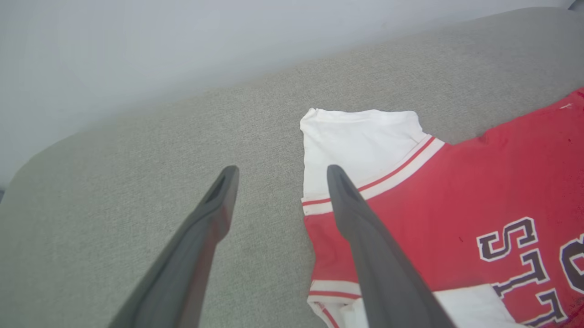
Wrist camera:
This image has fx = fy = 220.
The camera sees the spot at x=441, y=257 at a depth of 7.8 in.
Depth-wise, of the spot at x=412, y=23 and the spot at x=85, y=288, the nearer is the spot at x=85, y=288.
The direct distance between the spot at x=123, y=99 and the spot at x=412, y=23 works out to 28.3 in.
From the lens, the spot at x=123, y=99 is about 18.7 in away.
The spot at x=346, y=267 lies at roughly 7.7 in from the camera.
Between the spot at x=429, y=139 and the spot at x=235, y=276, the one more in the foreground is the spot at x=235, y=276.
